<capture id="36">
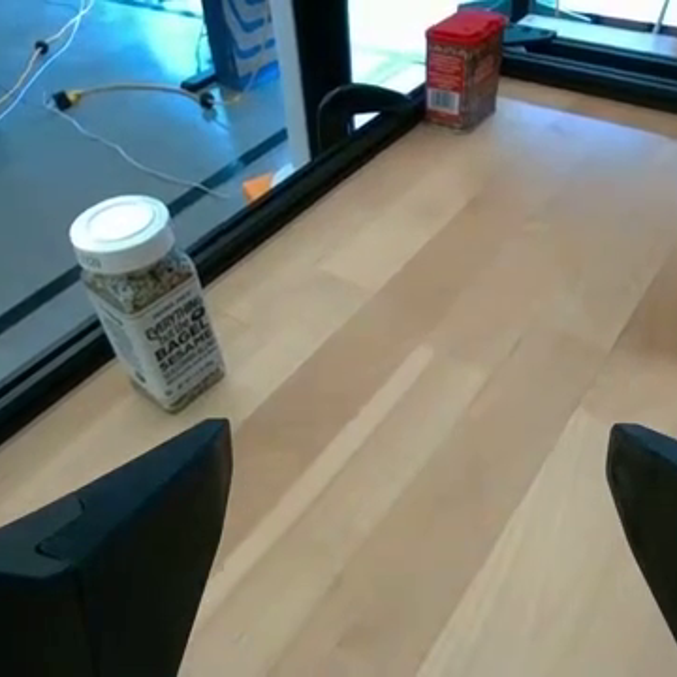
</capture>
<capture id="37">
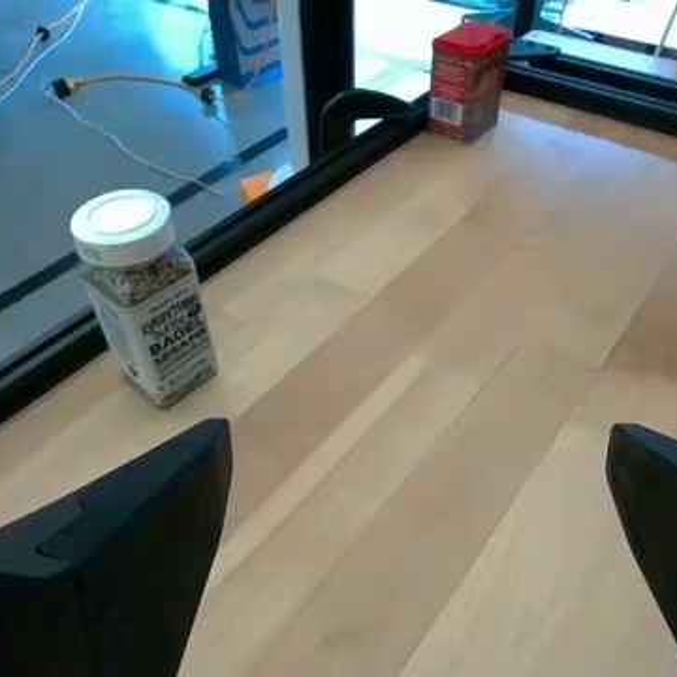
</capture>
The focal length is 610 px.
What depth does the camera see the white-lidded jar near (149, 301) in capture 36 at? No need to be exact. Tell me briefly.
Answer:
28 cm or so.
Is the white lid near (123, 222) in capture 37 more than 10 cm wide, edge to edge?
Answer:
Nope.
